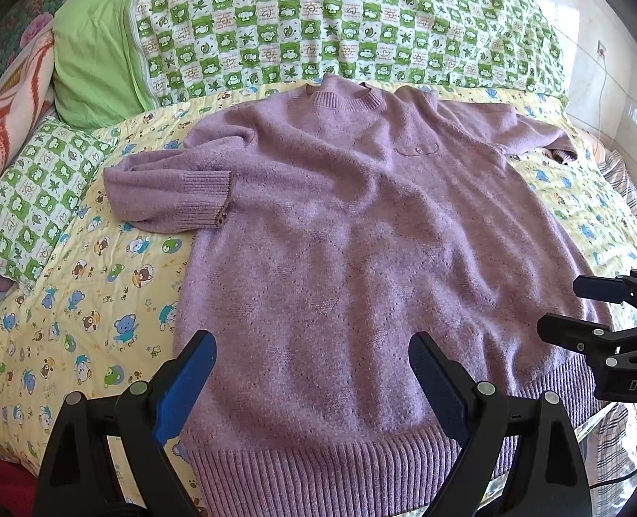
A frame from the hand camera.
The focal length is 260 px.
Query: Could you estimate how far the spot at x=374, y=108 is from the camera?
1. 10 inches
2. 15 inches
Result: 2. 15 inches
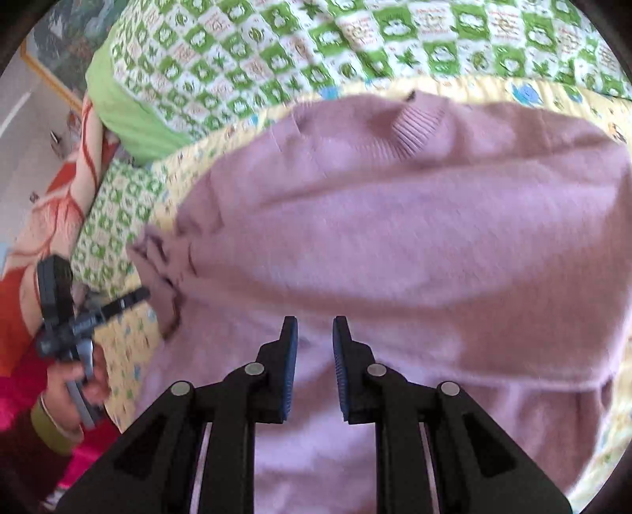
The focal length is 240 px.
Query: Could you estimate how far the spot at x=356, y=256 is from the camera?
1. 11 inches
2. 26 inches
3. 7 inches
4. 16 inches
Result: 3. 7 inches
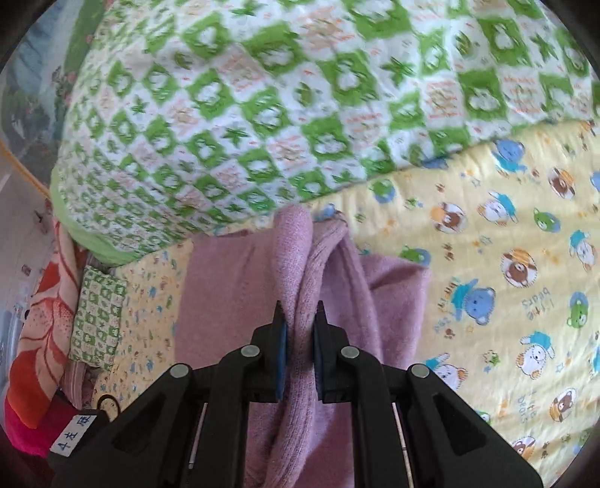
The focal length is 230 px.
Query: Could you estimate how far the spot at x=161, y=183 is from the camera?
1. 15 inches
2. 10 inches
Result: 2. 10 inches
